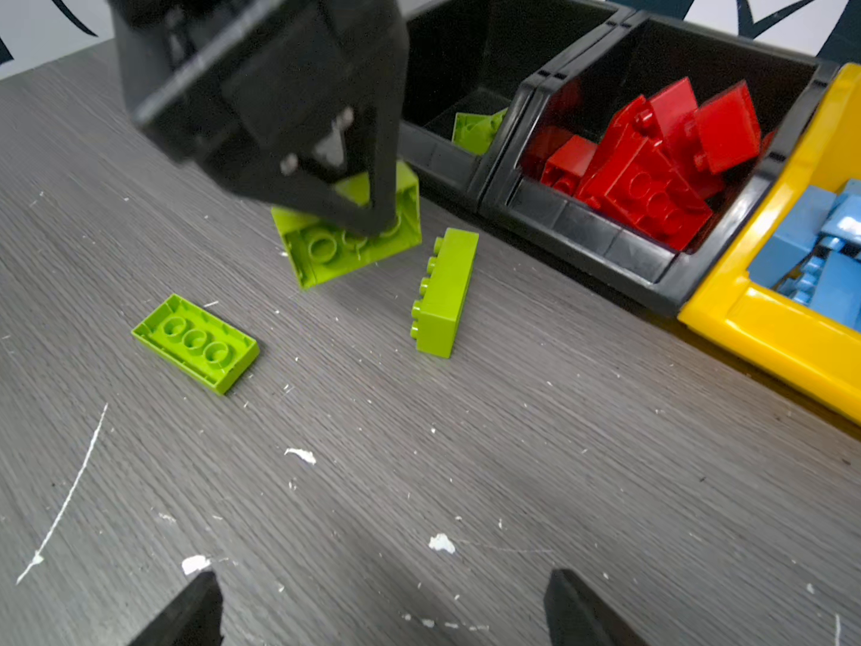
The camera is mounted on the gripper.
The black bin at (583, 228) lies to the gripper's right.
Relative to where the gripper currently aims, the side-lying green brick at (445, 291) lies 3.2 centimetres to the right and 2.4 centimetres up.
The gap between the jaw tips and the flat green brick at (196, 343) is about 17.7 centimetres.
Straight-line range from the fingertips to the yellow bin at (831, 371): 21.9 centimetres.
From where the picture was taken, the side-lying green brick at (445, 291) is about 20.8 centimetres away.
The approach-axis offset between the TCP and the black bin at (583, 228) is 16.6 centimetres.
